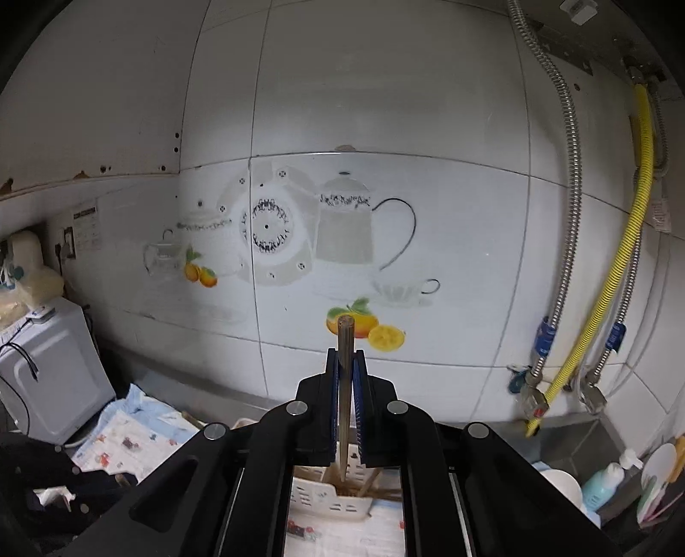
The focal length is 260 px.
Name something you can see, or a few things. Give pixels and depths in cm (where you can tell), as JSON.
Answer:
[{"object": "tiled wall", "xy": [343, 172], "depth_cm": 26.7}, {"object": "white appliance", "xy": [47, 364]}]

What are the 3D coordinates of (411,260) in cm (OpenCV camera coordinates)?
(7.8, -3.5, 28.6)

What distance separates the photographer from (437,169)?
9.73 inches

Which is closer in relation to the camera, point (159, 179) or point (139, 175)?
point (139, 175)

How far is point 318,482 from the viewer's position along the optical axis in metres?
0.24

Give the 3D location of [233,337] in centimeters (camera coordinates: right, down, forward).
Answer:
(-16.5, 6.9, 37.3)

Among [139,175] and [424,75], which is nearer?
[424,75]

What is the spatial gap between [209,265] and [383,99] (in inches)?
12.24

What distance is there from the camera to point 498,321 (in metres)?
0.29

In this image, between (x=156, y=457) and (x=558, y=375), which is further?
(x=156, y=457)

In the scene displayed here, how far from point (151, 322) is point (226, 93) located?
1.376ft

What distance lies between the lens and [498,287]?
0.28 meters

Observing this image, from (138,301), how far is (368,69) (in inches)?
21.10

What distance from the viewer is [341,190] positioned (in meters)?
0.28

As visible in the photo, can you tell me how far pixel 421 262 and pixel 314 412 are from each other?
0.24 meters

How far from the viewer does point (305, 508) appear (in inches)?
11.02

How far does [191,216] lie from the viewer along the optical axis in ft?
1.04

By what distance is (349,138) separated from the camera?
25.3 centimetres
